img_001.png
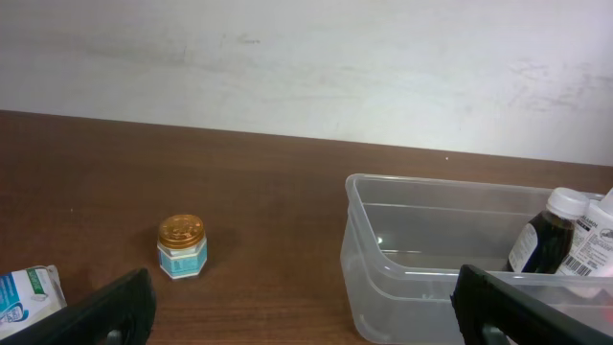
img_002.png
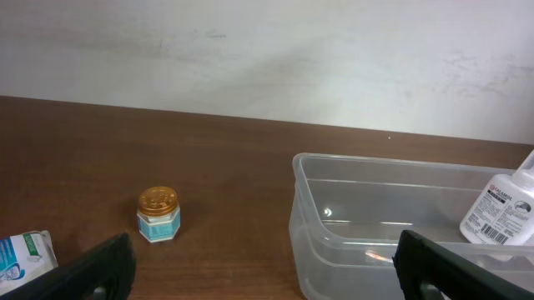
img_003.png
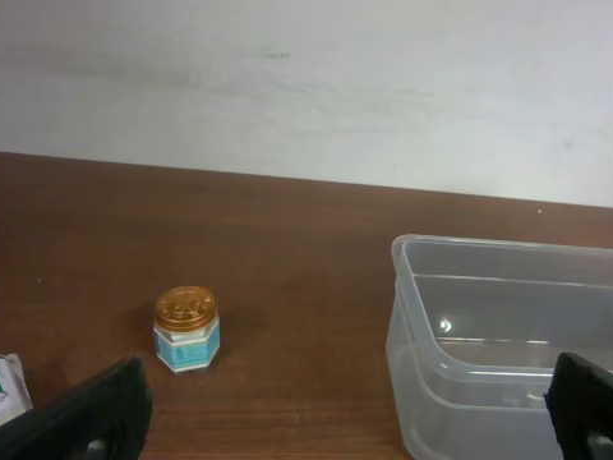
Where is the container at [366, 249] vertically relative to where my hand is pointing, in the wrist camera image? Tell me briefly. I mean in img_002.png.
Target offset 9.5 cm down.
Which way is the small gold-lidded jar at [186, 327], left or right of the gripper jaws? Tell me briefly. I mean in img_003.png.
Left.
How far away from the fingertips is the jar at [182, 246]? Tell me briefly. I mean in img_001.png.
Estimated at 21.3 cm.
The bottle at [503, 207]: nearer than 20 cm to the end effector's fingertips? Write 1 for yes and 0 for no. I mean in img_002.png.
0
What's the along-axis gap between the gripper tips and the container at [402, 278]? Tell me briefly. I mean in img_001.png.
I'd say 8.9 cm.
